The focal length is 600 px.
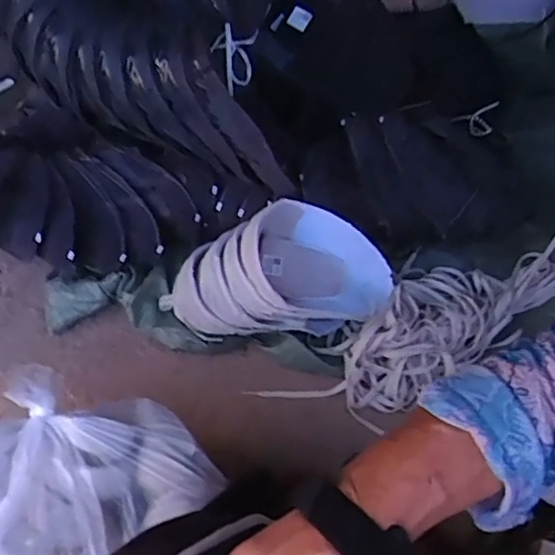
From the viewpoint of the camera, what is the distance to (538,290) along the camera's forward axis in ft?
2.710

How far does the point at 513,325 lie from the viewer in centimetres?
82.1

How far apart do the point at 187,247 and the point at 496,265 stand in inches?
17.02

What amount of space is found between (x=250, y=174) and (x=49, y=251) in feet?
0.927

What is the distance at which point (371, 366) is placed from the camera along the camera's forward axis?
73.2 cm

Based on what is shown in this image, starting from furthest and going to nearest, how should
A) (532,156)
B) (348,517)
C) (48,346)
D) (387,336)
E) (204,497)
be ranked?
(532,156) → (48,346) → (387,336) → (204,497) → (348,517)

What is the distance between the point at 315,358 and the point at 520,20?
66.4 cm

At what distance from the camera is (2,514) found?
497 millimetres

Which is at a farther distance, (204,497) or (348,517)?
(204,497)

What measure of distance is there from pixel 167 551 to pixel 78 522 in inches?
5.38

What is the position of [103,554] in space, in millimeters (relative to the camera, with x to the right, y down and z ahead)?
(-140, 222, 482)

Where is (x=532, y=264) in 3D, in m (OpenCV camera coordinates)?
(0.357, -0.019, 0.840)

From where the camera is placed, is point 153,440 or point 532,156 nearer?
point 153,440

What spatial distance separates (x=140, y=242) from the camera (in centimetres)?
79.3

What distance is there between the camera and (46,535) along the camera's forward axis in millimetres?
502

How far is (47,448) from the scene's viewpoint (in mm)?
535

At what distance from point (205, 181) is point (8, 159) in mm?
270

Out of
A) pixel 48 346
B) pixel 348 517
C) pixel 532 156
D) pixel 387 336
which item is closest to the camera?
pixel 348 517

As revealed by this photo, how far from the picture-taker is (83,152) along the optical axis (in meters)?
0.804

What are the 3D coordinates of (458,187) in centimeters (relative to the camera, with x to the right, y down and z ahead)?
(22.8, -11.3, 75.3)

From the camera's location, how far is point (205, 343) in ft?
2.499

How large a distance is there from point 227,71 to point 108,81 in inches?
5.76
